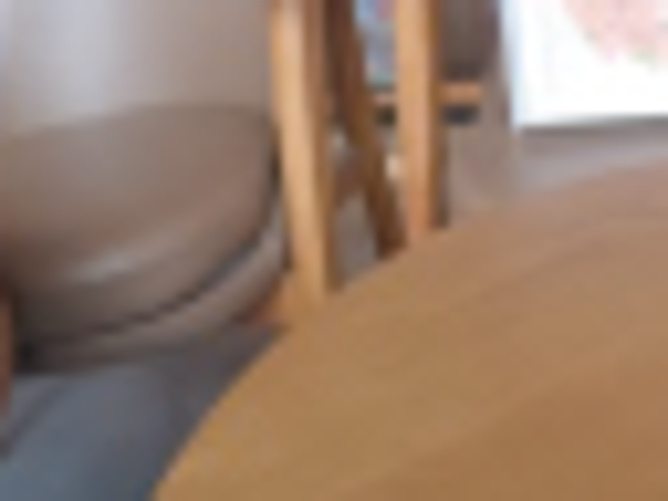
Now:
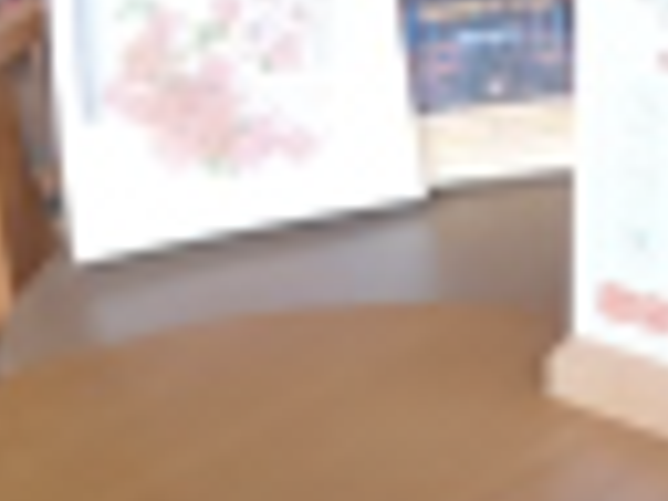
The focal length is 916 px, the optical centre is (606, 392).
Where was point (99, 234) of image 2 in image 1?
[541, 102]
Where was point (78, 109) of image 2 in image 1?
out of view
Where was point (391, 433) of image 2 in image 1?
out of view
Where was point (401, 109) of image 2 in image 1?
out of view
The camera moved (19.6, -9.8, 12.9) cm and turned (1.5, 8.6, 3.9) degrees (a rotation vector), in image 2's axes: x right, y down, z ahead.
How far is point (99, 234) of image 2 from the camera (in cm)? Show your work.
Same point in image 1: (541, 102)
Lens distortion: too large to triangulate
Depth ≈ 60.3 cm
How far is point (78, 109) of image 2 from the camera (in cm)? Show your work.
Same point in image 1: out of view, so can't triangulate
Depth ≈ 58.5 cm
